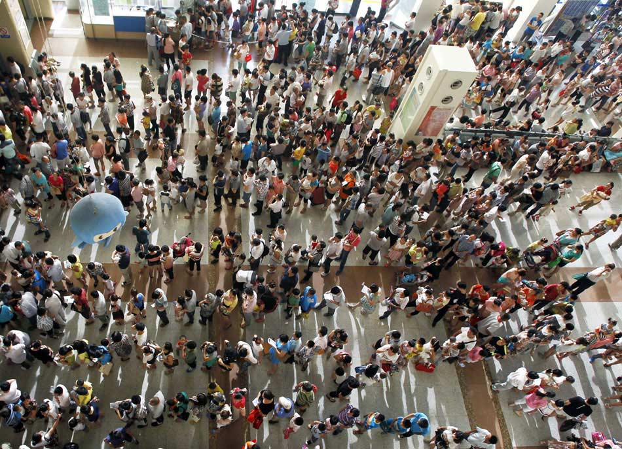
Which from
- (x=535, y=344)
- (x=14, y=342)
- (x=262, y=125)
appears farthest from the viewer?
(x=262, y=125)

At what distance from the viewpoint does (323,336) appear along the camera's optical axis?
7570 mm

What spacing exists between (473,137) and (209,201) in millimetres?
7314

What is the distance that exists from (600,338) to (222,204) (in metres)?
8.25

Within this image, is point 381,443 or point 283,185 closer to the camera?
point 381,443

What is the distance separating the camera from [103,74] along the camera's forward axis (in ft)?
42.5

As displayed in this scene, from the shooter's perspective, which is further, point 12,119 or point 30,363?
point 12,119

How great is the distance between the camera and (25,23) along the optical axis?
13820 millimetres

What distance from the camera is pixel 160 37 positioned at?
13.3m

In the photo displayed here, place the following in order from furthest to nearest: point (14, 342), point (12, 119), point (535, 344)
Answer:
point (12, 119), point (535, 344), point (14, 342)

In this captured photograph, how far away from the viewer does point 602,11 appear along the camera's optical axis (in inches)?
727

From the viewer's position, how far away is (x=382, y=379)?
8.31 meters

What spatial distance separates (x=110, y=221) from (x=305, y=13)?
12.2 m

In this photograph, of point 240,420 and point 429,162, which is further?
point 429,162

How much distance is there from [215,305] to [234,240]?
4.28 feet

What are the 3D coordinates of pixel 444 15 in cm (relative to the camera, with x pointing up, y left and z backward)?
(735, -470, -1600)

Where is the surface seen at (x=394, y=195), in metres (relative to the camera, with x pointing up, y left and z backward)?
(0.71, -2.04, -11.16)

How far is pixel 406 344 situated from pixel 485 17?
13.6m

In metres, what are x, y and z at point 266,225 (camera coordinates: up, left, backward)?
(-0.03, 1.01, -10.39)

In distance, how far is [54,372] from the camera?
7617 mm

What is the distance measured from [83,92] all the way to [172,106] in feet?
7.75

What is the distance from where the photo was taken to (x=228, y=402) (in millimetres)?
7680

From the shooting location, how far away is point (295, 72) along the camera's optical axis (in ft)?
41.7
